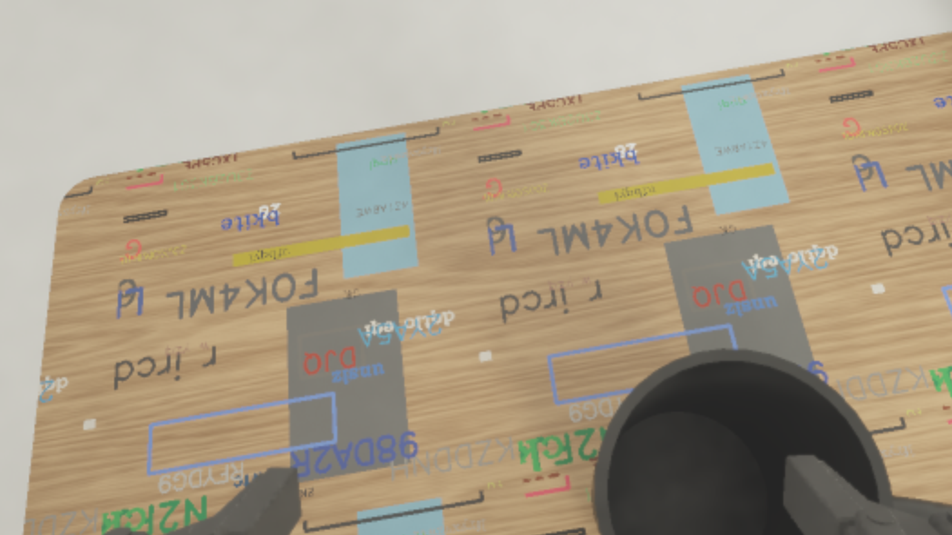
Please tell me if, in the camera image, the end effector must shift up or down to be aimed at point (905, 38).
Up.

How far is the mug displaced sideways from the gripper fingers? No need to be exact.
Right 7 centimeters.

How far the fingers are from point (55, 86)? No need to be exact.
33 centimeters.

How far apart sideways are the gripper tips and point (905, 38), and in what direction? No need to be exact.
Right 17 centimeters.

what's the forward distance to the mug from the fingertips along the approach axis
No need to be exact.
8 centimeters.

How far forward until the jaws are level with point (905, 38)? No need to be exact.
18 centimeters.

